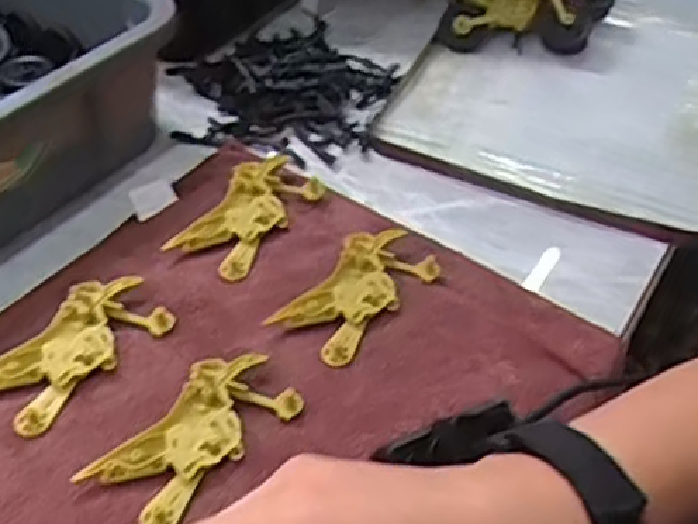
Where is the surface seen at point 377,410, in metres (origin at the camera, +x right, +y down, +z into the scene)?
(0.015, 0.077, 0.449)

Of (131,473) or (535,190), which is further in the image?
(535,190)

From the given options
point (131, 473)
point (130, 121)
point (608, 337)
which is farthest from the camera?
point (130, 121)

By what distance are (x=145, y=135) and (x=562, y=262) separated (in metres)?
0.29

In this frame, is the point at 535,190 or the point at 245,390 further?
the point at 535,190

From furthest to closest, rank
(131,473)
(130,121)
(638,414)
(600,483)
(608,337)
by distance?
1. (130,121)
2. (608,337)
3. (131,473)
4. (638,414)
5. (600,483)

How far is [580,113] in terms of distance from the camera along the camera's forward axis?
662 mm

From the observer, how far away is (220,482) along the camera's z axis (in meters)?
0.41

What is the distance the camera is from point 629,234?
571 mm

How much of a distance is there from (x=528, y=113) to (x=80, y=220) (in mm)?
335

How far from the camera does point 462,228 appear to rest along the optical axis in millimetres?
559

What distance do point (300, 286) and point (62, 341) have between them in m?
0.14

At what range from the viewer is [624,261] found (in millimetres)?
560

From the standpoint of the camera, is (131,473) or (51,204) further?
(51,204)

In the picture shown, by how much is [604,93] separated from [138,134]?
367mm

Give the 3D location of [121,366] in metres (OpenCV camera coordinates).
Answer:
(-0.119, 0.055, 0.452)

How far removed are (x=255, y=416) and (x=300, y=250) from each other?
0.12 meters

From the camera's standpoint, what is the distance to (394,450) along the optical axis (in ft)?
1.07

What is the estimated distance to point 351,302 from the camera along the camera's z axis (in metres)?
0.49

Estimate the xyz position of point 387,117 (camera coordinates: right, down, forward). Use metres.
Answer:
(0.029, -0.106, 0.635)

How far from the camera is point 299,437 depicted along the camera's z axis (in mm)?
431

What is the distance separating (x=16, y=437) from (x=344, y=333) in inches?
6.85

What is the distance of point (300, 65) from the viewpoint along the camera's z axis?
61.9 centimetres
